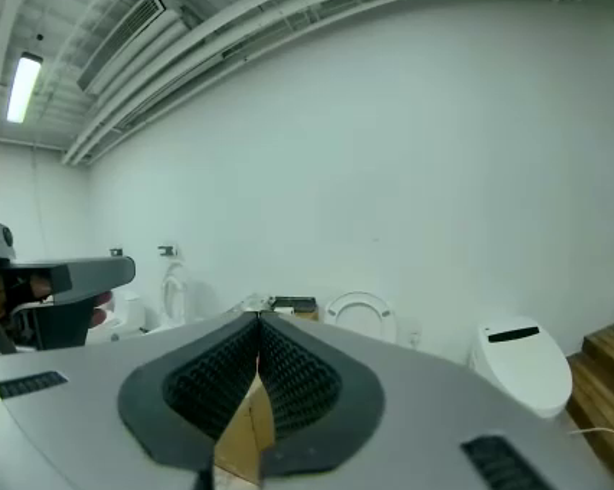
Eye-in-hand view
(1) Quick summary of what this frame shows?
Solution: A gripper's view of a white-walled room with several toilets and toilet seats along the wall, with pipes and a light overhead.
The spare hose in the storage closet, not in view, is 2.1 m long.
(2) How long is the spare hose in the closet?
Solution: The spare hose is 2.1 m long.
(3) The spot at pixel (x=290, y=105) is it farther from camera than the spot at pixel (x=74, y=203)? (yes/no)
Solution: no
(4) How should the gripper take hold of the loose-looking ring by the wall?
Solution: Grip the rim gently.
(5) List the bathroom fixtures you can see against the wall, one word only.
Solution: Toilets
(6) Estimate how far from the lens the spot at pixel (x=425, y=87) is. Measure in m. Just the number.
Solution: 1.1
(7) Depth to the raised seat seen at (x=362, y=312), please. Measure in m. Just the number.
Solution: 1.2
(8) So how far away from us is the spot at pixel (x=149, y=13) in this picture, in m? Just the number.
Solution: 0.7
